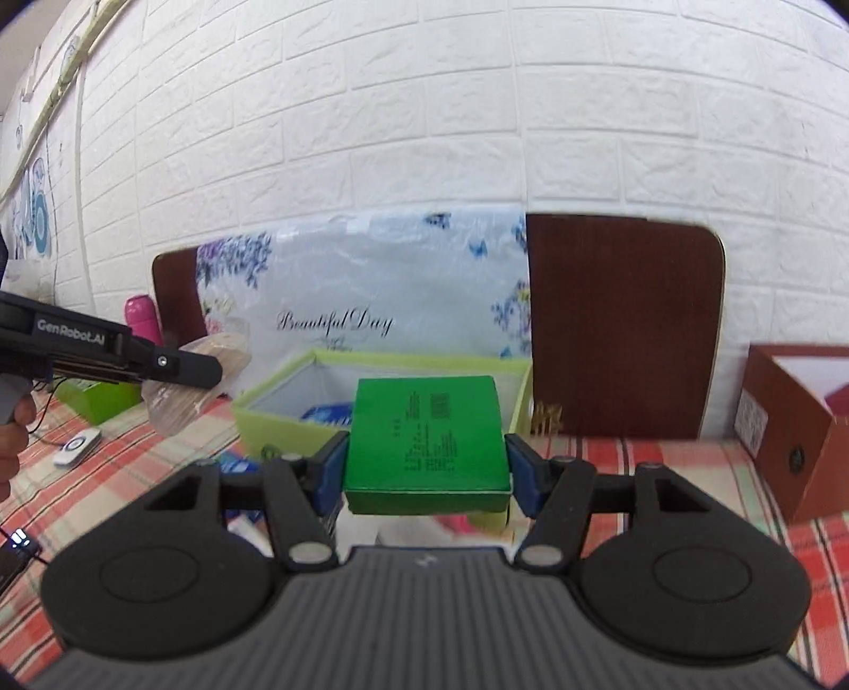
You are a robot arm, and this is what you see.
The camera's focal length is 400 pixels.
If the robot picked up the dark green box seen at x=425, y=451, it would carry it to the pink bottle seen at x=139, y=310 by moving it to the left in the frame.
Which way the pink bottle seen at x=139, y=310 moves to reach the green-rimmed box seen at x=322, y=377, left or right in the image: right.
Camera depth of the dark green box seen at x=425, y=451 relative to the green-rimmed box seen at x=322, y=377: closer.
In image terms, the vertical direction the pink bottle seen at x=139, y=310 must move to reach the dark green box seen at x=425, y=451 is down.
